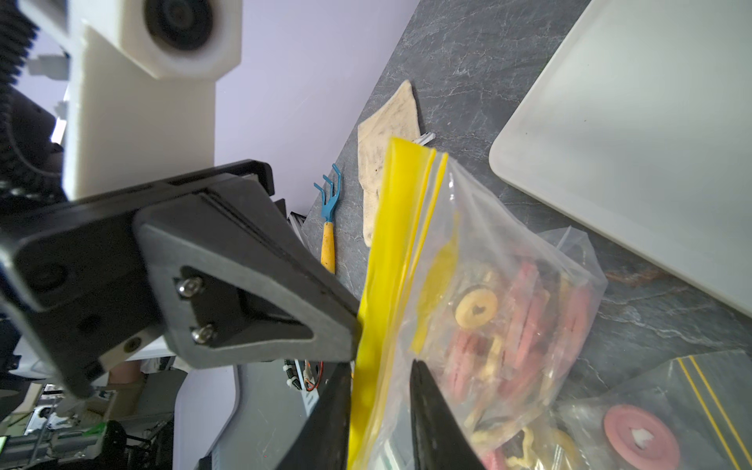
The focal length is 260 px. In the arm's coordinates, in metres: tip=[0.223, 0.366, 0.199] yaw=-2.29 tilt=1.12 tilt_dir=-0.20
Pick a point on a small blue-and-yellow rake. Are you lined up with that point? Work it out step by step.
Small blue-and-yellow rake: at (329, 219)
Spot straight below the gripper: (544, 369)
Offset right in the image ≈ -0.311 m
Offset up in the image ≈ 0.233 m
Image right, in the arm's axes = (cos(yaw), sin(yaw)) = (cos(-2.29), sin(-2.29)) = (-0.659, -0.752)
Image up, in the arm's axes = (-sin(yaw), cos(yaw)) = (0.752, -0.659)
Move = offset right · image right + offset up · image up = -0.311 · (-0.659, -0.752) + 0.233 · (0.752, -0.659) = (0.380, 0.080) m
New position = tip + move = (0.223, 0.366) + (0.380, 0.080) = (0.603, 0.446) m
Length of the move = √(0.380² + 0.080²) = 0.388 m
Lined up (within 0.02 m)? 0.388 ≥ 0.02, so no
